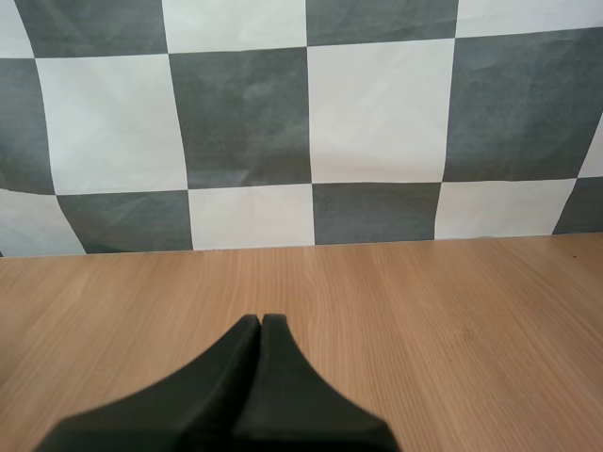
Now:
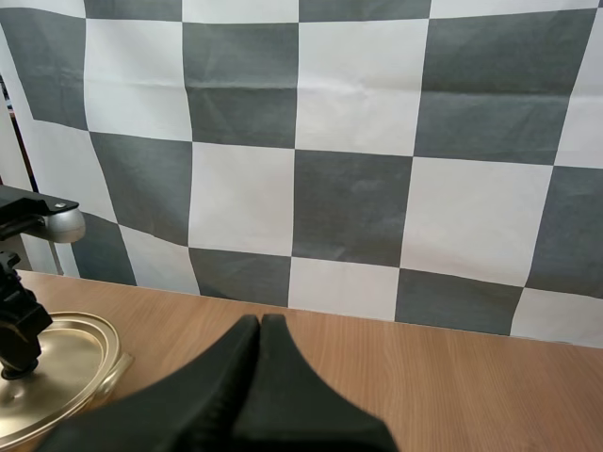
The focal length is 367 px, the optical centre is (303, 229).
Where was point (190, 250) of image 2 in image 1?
[59, 198]
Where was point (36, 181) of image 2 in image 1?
out of view
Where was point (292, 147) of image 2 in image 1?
[165, 51]
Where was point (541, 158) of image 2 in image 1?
[442, 31]
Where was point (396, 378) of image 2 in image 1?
[320, 296]
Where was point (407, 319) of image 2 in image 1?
[328, 240]
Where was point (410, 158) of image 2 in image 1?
[304, 49]
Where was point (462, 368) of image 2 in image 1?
[390, 276]
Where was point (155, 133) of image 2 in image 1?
out of view
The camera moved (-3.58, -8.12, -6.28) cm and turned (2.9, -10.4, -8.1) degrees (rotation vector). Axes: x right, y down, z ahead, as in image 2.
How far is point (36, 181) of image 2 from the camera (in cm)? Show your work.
Same point in image 1: out of view, so can't triangulate
Estimated depth ≈ 66.0 cm
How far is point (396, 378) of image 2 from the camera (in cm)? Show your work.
Same point in image 1: (320, 296)
Lens distortion: small
Without the rotation = (320, 296) rotated by (-2.9, 10.4, 8.1) degrees = (377, 324)
Parallax in y = 324 − 378 = -54 px
Pixels from centre = 324 − 229 = 95 px
Depth = (focal length × move down − pixels from centre × move ahead) / parallax = (367 × (-8.12) − 95 × (-6.28)) / (-54) = (-2980.04 − (-596.6)) / (-54) = -2383.44 / (-54) = 44.1 cm
